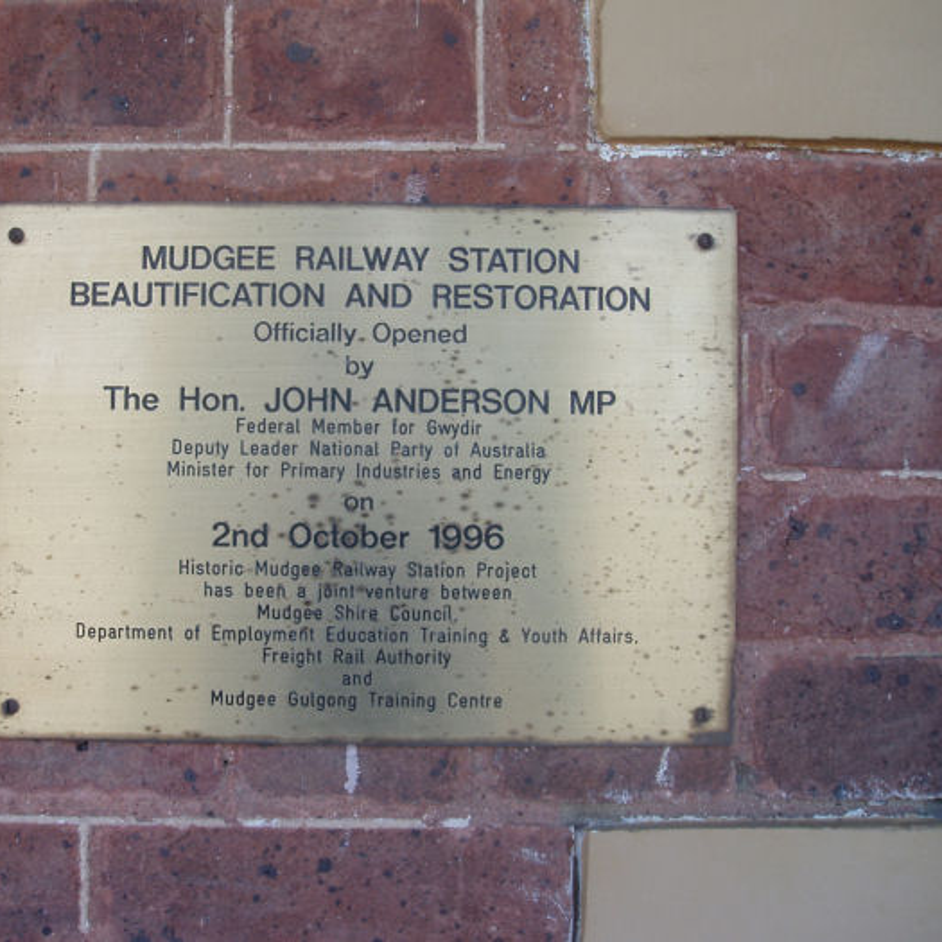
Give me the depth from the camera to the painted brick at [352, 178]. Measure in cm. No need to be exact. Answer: 51
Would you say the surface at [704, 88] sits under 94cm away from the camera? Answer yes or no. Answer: yes
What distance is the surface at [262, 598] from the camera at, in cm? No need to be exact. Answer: 50
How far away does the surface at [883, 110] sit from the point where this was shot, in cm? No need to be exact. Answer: 50
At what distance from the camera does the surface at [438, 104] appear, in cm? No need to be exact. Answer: 51
